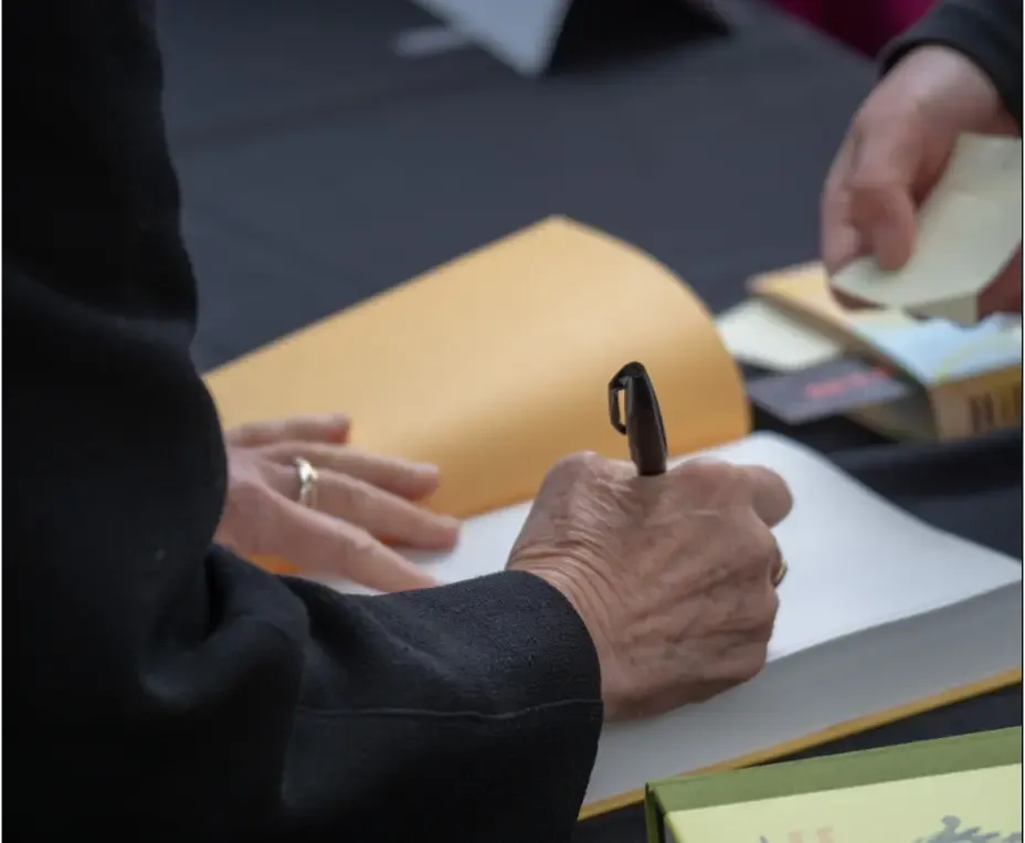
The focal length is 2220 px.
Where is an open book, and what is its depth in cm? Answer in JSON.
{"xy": [826, 632], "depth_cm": 92.8}
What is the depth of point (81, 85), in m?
0.733
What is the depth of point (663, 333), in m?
1.137
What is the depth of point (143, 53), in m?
0.749
